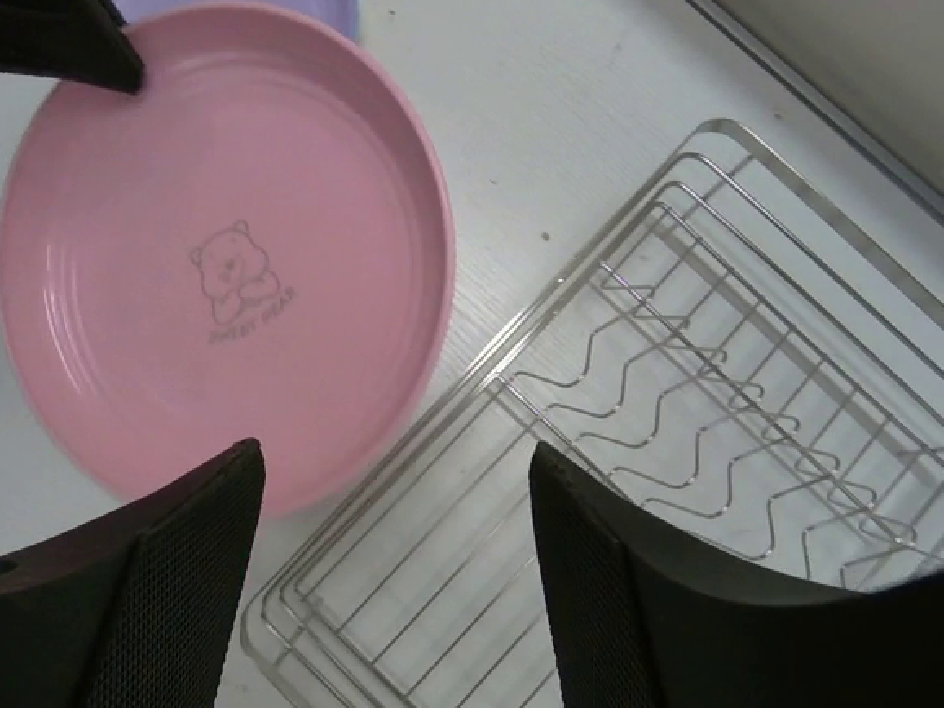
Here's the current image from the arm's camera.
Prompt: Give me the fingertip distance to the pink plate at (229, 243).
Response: The gap is 6.2 in.

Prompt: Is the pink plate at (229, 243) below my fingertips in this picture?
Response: Nope.

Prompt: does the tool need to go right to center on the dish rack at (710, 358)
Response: yep

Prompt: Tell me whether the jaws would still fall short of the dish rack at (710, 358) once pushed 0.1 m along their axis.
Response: yep

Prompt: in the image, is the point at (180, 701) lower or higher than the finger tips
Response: In the image, the point at (180, 701) appears lower than the finger tips.

